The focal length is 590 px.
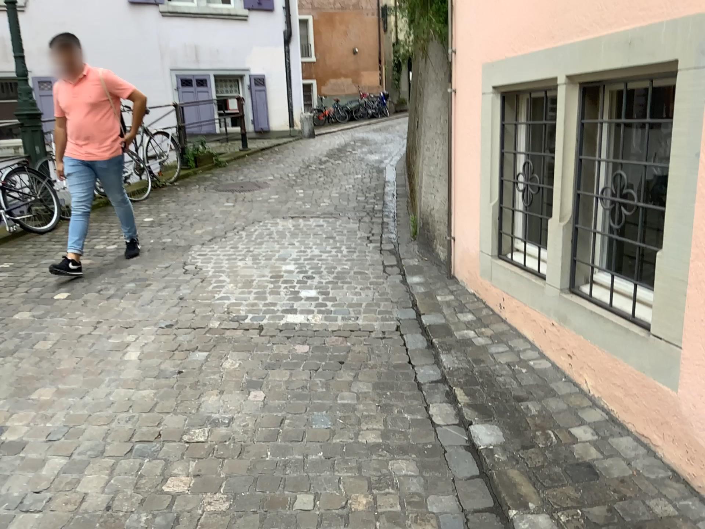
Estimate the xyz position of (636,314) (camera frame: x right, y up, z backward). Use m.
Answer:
(1.08, -0.18, -2.19)

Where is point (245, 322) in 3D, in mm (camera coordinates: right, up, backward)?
(-576, -327, -3328)

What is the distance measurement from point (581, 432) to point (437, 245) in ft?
6.86

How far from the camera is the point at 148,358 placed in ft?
9.72

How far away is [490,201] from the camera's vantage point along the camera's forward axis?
3.26m

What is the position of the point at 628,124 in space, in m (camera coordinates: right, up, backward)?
(1.02, 0.51, -2.12)

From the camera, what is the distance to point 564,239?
102 inches

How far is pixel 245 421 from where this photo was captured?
243 cm

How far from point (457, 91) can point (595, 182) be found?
1.18 metres

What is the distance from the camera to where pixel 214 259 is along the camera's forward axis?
441 centimetres

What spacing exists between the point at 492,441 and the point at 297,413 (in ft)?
2.65

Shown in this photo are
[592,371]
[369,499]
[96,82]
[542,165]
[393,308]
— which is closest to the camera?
[369,499]

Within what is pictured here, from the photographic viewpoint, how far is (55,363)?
2947 millimetres

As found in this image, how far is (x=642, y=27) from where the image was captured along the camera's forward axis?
1.93 meters

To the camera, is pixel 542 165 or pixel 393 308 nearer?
pixel 542 165

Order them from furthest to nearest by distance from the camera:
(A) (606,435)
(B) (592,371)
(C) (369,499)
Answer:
(B) (592,371)
(A) (606,435)
(C) (369,499)

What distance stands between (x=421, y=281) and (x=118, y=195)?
2492 millimetres

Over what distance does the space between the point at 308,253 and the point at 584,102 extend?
242cm

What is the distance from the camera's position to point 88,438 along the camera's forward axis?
7.70 ft

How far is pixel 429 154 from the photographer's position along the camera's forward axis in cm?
422

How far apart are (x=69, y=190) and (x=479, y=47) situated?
3.03 m

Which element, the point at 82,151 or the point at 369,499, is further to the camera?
the point at 82,151

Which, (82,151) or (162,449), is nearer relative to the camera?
(162,449)
